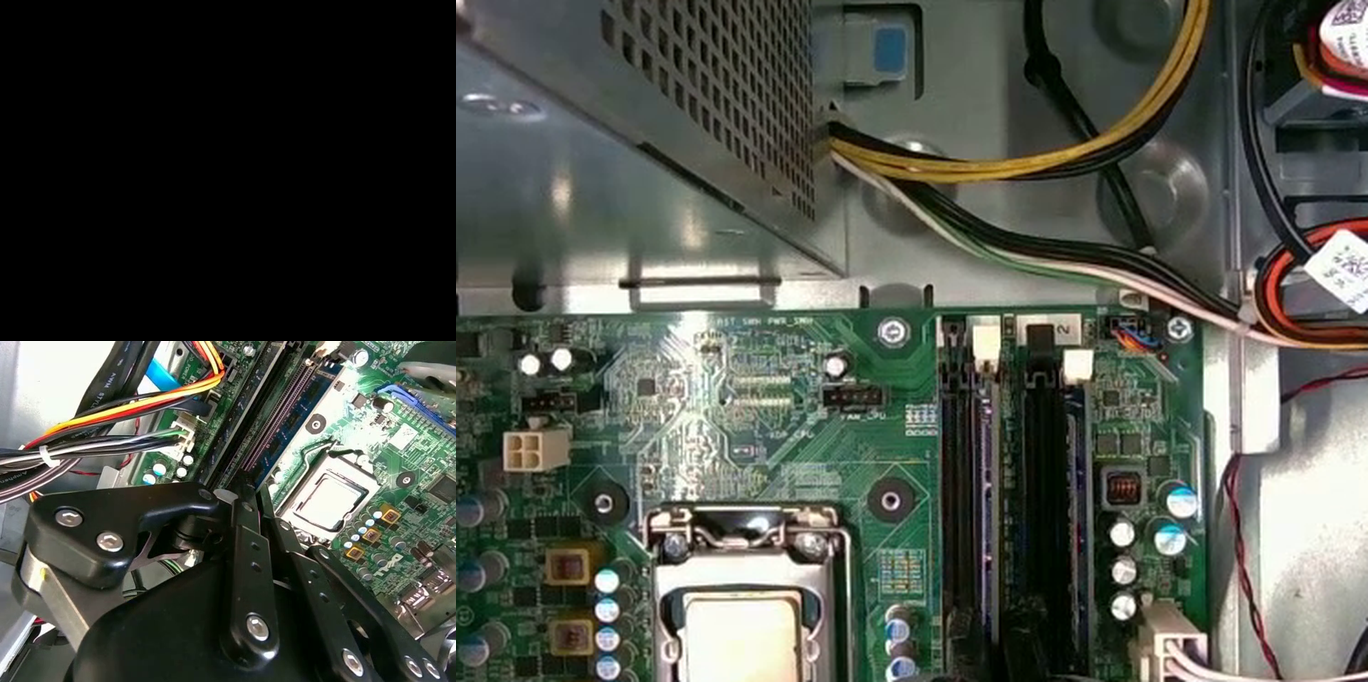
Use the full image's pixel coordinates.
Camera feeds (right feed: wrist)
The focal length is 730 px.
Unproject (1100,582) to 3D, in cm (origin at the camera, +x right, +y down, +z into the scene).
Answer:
(4.6, 5.9, 17.3)

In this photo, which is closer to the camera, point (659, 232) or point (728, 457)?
point (659, 232)

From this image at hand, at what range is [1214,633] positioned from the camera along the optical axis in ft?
0.61

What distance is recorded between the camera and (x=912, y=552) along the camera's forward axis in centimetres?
18.4

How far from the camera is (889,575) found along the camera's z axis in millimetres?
185

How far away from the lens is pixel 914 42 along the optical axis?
19.9 cm

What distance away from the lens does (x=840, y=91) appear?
0.634 feet

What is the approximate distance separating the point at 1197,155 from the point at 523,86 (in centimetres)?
17.4

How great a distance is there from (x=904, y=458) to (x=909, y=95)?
0.322 feet

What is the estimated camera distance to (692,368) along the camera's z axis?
0.19 meters

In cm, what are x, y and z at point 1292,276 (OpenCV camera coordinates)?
(8.3, -1.4, 15.4)

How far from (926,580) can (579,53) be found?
15.1 centimetres

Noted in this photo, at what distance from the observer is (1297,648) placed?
0.19m

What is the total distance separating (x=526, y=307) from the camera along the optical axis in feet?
0.66

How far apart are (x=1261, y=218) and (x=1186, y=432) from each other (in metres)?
0.06
